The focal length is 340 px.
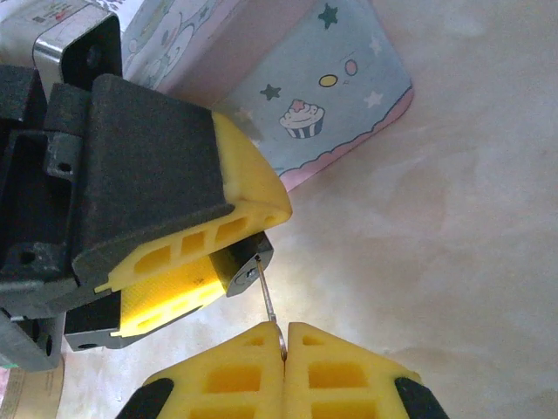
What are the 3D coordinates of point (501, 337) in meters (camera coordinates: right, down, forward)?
(0.058, 0.032, 0.088)

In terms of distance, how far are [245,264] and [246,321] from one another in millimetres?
57

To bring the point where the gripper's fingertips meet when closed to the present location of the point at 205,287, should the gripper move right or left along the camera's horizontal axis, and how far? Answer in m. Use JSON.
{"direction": "left", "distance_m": 0.028}

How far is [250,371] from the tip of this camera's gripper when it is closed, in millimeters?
24

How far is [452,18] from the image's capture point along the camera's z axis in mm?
133

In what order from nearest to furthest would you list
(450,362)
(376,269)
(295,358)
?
(295,358) < (450,362) < (376,269)

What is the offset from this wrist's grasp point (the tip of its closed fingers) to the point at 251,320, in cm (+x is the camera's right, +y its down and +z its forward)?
(-1.3, 1.4, 6.3)

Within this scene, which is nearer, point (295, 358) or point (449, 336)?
point (295, 358)

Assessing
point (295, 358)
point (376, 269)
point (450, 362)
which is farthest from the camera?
point (376, 269)

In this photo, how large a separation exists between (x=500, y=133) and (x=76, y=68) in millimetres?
150

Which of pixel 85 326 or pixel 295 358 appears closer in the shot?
pixel 295 358

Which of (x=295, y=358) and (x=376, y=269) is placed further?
(x=376, y=269)

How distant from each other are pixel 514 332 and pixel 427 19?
0.12 meters

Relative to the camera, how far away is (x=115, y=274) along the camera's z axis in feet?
0.27

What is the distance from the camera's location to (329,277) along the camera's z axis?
0.13 meters

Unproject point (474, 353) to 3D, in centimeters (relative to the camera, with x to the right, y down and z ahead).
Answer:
(5.2, 3.8, 9.1)

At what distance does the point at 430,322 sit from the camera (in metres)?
0.10

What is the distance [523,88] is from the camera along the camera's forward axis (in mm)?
105

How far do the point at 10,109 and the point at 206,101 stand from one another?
0.05m

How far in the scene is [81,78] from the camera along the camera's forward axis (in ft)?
0.43

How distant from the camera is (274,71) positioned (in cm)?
10.1

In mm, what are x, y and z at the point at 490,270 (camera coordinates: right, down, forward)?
(59, 16, 95)

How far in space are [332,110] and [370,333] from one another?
0.08 metres

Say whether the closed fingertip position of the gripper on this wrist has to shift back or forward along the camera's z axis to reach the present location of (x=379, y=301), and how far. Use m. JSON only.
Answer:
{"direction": "forward", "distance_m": 0.022}

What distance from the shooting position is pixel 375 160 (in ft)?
0.45

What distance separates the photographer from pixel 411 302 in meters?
0.11

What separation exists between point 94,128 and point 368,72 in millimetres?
84
